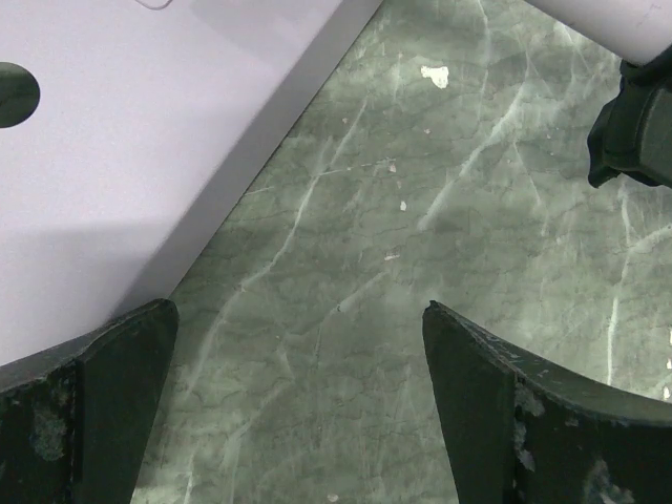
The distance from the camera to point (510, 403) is 0.08 meters.
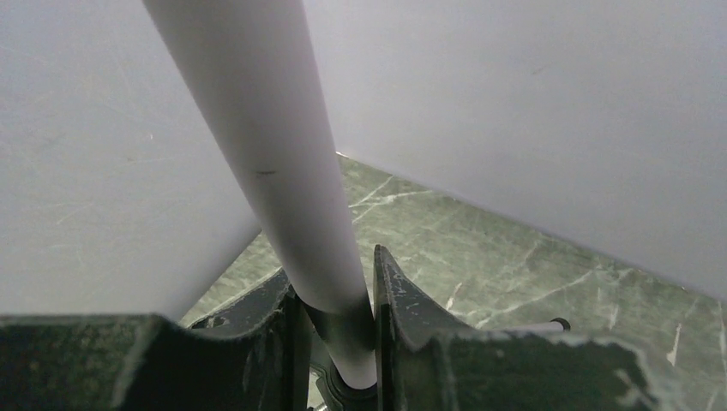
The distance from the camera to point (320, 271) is 0.09 meters.
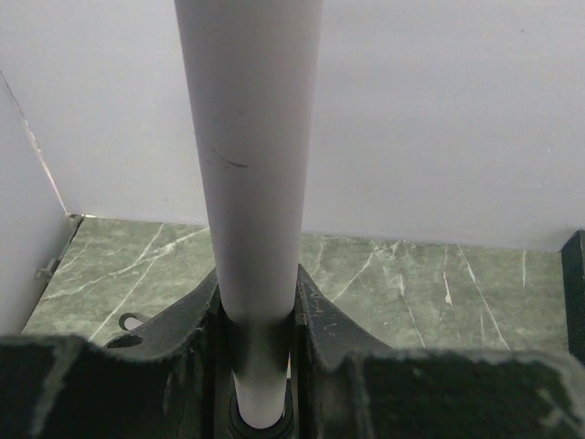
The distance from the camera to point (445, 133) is 0.44 meters.
